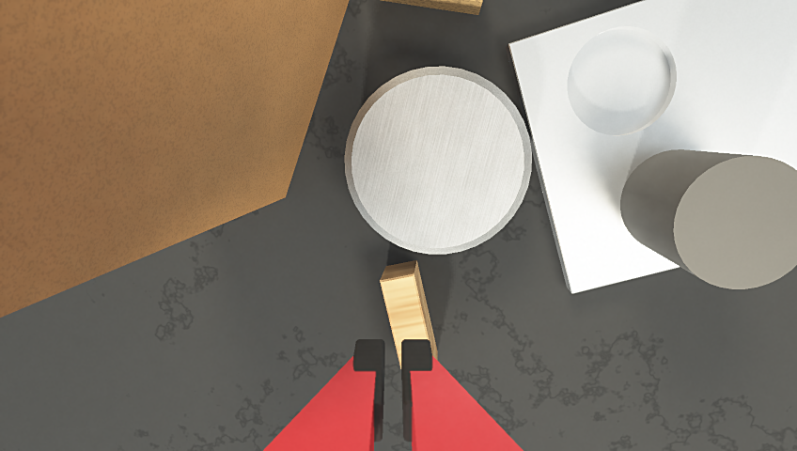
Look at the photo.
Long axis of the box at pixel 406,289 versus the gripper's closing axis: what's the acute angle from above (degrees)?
77 deg

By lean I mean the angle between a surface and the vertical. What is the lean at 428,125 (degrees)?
90 deg

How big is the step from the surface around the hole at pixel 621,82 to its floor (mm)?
6 mm

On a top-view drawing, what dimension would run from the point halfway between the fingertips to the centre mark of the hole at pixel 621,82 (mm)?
127 mm

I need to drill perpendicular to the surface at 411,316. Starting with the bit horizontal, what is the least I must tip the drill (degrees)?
90 deg

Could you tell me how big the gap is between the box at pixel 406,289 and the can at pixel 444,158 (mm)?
12 mm

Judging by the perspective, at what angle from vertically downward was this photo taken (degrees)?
12 deg

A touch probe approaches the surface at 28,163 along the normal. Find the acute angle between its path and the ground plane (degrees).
0 deg

